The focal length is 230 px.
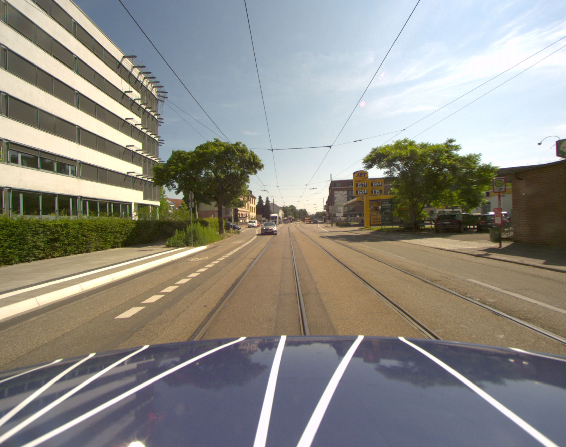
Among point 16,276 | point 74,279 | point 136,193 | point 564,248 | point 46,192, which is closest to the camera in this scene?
point 74,279

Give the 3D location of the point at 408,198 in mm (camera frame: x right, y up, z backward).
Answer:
(14880, 3015, -27048)

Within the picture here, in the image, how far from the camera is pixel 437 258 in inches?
363

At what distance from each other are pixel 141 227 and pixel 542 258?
20.8 meters

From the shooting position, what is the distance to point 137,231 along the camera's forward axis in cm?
1546

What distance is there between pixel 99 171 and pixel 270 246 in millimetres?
19578

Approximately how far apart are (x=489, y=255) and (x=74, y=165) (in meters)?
29.0

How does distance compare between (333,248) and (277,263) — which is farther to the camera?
(333,248)

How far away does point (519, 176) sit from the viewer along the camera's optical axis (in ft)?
34.1

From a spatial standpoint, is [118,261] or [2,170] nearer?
[118,261]

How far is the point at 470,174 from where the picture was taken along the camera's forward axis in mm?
20362

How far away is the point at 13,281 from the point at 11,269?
104 inches

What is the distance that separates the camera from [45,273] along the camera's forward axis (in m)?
7.84

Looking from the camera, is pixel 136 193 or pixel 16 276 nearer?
pixel 16 276

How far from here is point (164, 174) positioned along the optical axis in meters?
20.0

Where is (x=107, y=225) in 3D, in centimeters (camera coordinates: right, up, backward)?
(-974, -10, -1272)

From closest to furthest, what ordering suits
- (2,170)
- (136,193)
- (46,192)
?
(2,170)
(46,192)
(136,193)

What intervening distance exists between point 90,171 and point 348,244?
78.2ft

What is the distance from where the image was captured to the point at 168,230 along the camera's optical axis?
63.3ft

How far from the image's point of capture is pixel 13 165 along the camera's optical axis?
50.7 feet

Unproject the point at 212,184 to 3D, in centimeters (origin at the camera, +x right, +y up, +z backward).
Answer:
(-636, 354, -2058)

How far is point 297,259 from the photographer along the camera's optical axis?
9615 mm

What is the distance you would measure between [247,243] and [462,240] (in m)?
14.4
